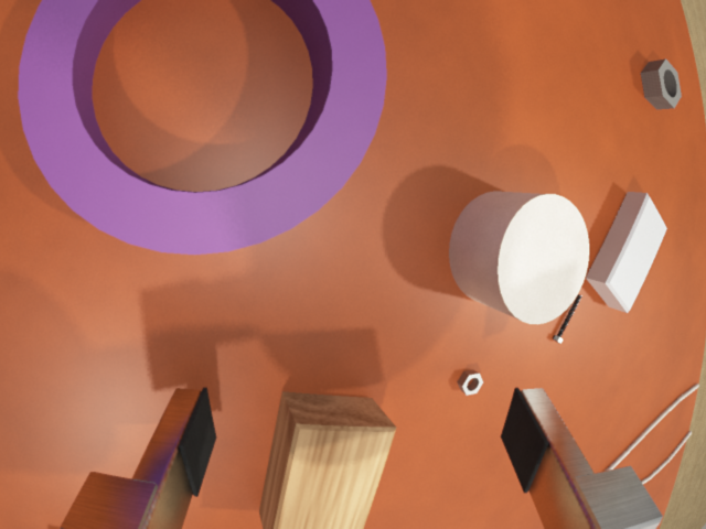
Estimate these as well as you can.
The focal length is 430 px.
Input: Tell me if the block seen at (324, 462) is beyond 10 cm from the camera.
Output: yes
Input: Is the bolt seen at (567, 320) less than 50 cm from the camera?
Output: yes
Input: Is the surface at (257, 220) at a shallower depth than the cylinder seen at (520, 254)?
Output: yes
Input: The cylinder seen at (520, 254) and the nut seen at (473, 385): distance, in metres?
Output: About 0.071 m, straight-line.
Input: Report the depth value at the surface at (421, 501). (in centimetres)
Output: It's 19.2 cm away.
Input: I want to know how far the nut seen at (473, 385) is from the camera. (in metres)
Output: About 0.184 m from the camera.
